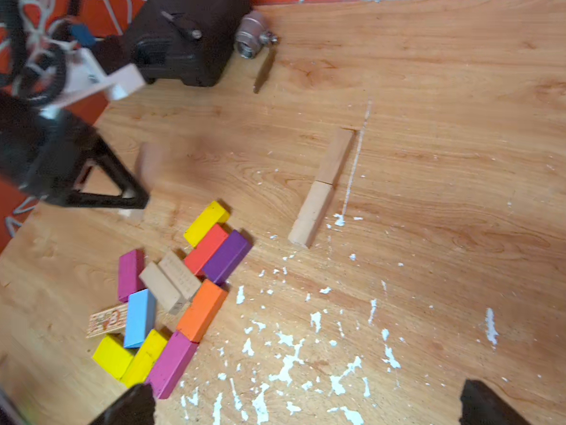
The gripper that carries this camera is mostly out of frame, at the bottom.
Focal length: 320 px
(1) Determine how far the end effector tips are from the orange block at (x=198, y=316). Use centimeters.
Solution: Looks like 30.2 centimeters.
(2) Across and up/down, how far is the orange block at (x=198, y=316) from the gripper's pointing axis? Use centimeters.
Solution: Aligning the claw with the orange block at (x=198, y=316) in the end effector's frame takes 12.7 centimeters left and 16.9 centimeters down.
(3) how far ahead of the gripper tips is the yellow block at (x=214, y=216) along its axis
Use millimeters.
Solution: The yellow block at (x=214, y=216) is 313 millimeters ahead.
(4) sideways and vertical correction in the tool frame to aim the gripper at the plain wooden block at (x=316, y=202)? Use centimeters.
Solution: The gripper should go 0.6 centimeters right and 6.9 centimeters down.
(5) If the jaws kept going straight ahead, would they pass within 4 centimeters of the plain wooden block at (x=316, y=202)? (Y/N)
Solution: N.
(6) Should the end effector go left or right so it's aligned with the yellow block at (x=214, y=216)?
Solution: Left, judging by the image.
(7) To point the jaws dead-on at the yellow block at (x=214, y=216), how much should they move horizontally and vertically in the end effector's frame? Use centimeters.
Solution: To center the yellow block at (x=214, y=216) on the tool axis, the gripper moves 12.6 centimeters left and 10.0 centimeters down.
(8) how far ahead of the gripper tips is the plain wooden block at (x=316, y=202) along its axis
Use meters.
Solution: 0.285 meters forward.
